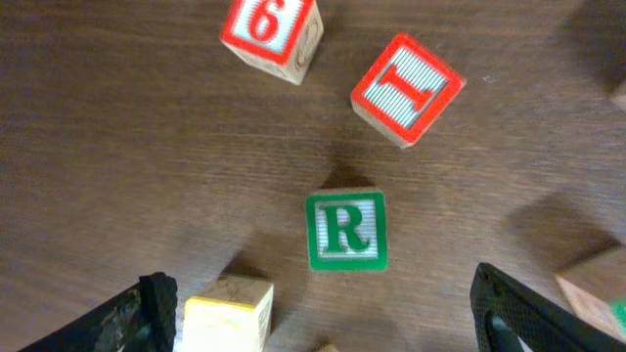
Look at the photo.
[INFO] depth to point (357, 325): 16 centimetres
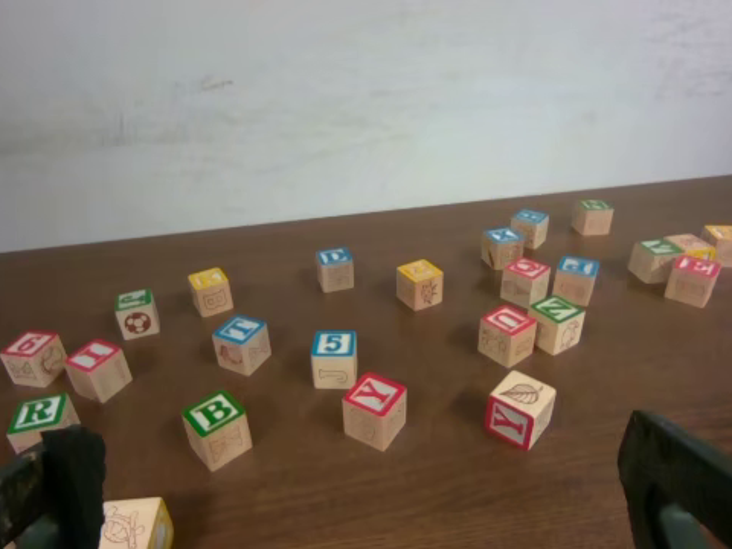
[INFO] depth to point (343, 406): 31 centimetres
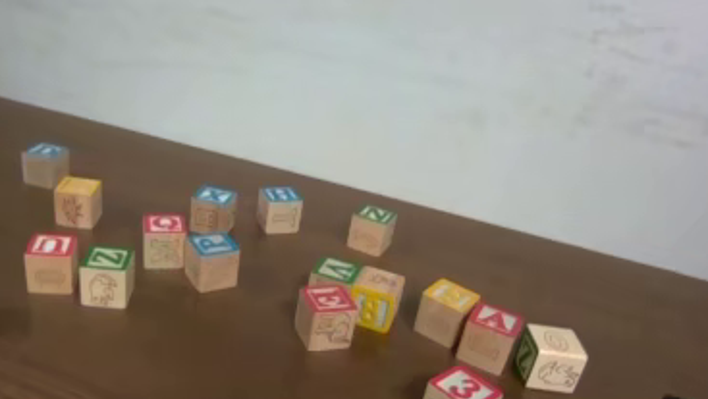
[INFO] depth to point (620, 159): 58 centimetres
